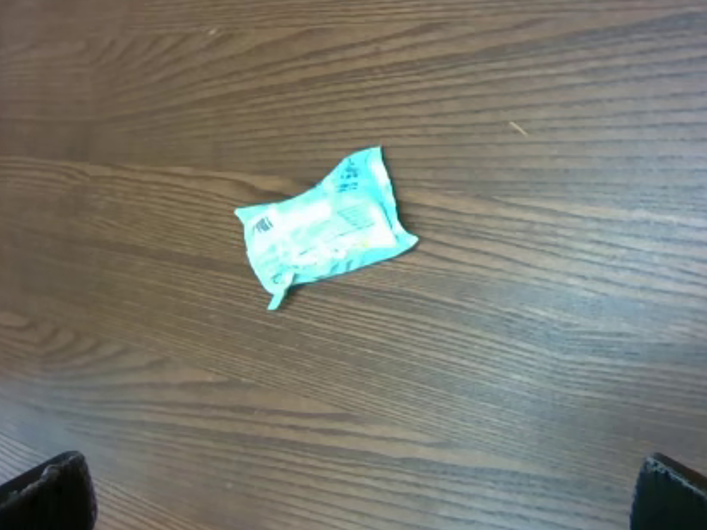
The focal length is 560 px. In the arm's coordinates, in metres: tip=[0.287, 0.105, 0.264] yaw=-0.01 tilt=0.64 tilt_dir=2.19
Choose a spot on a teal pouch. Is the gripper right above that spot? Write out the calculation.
Teal pouch: pixel (320, 233)
Going straight down, the gripper lands at: (541, 368)
Offset right in the image: about -0.137 m
Offset up in the image: about 0.089 m
Image right, in the arm's axes = (cos(yaw), sin(yaw)) = (cos(-0.01), sin(-0.01)) = (1.000, -0.010)
Image up, in the arm's axes = (-sin(yaw), cos(yaw)) = (0.010, 1.000)
Move = offset right * image right + offset up * image up = -0.137 * (1.000, -0.010) + 0.089 * (0.010, 1.000) = (-0.136, 0.090) m
New position = tip + move = (0.287, 0.105) + (-0.136, 0.090) = (0.151, 0.195) m
Distance to move = sqrt((-0.136)^2 + 0.090^2) = 0.163 m
Lined up (within 0.02 m)? 0.163 >= 0.02, so no
